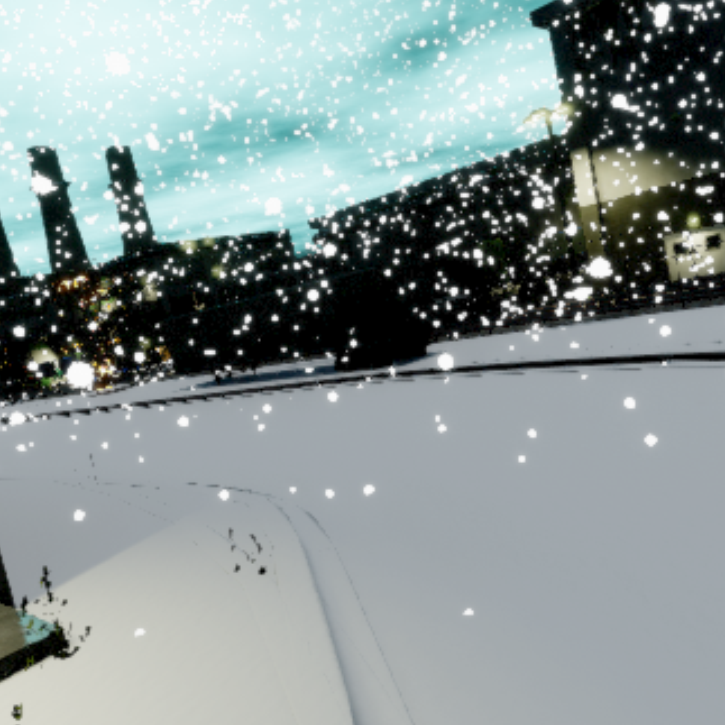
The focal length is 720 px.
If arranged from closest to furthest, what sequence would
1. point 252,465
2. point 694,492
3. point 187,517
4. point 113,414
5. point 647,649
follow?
point 647,649 → point 694,492 → point 187,517 → point 252,465 → point 113,414

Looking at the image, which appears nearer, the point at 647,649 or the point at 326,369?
the point at 647,649

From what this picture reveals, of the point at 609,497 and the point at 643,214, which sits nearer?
the point at 609,497

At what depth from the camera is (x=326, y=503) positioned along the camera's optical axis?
10.8m

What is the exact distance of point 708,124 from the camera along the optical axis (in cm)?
3638

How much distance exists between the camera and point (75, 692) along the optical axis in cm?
576

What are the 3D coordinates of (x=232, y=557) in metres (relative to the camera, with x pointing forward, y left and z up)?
(8.30, 1.55, -2.32)

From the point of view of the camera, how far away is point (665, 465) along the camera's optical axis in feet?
30.9

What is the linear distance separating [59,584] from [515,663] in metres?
5.92

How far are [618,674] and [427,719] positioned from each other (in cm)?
138

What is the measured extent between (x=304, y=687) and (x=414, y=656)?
1.13 meters

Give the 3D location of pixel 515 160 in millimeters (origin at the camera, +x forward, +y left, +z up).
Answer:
(53382, -10944, 14462)

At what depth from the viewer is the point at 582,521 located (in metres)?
8.07

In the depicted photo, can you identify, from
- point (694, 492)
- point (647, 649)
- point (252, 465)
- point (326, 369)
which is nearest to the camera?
point (647, 649)

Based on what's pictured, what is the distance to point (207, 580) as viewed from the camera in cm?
779

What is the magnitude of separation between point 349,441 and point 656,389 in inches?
244

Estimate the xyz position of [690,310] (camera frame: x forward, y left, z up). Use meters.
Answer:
(25.27, -11.16, 1.67)

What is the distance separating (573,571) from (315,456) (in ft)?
26.8

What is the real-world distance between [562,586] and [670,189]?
36117 millimetres

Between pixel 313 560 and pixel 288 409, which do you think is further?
pixel 288 409

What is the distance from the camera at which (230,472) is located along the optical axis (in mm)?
14702

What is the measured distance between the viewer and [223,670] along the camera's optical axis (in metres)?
5.65

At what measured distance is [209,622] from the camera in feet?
21.7
